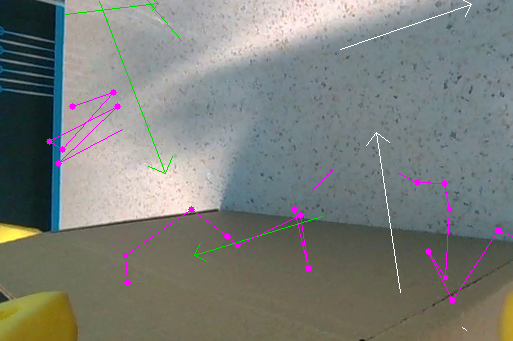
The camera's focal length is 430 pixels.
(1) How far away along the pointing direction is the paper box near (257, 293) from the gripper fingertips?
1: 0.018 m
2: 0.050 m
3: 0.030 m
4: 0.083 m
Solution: 2
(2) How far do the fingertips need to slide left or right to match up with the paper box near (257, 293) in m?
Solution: Left 0.010 m.
